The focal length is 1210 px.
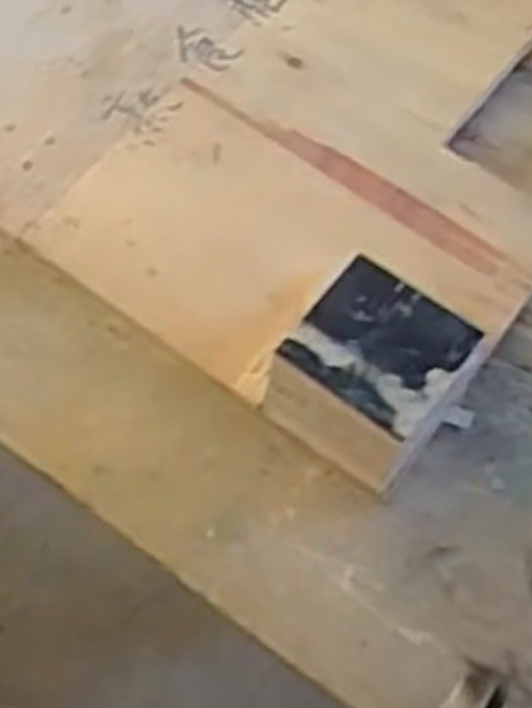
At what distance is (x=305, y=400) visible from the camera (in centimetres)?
69.3

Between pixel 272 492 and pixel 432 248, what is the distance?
196 millimetres

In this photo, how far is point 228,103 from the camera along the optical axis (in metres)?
0.836

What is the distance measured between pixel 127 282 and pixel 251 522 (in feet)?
0.551

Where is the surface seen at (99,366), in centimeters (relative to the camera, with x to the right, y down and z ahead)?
(-10.3, 0.8, 75.2)

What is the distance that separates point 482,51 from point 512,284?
0.205 metres

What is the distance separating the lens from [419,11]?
916 millimetres

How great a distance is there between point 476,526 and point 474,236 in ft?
0.631

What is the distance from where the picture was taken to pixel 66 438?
732 mm

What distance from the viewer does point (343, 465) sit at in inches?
28.69

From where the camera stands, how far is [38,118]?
81.5cm

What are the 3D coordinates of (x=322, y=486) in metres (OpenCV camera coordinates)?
(0.032, 0.077, 0.743)

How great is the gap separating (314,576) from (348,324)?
5.73 inches

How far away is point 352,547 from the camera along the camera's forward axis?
0.730 meters

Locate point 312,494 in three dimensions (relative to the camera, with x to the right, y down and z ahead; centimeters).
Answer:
(2.6, 8.2, 74.0)

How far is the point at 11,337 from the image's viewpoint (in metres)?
0.757

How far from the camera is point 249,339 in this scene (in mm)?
762

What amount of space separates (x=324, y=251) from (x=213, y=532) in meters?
0.199
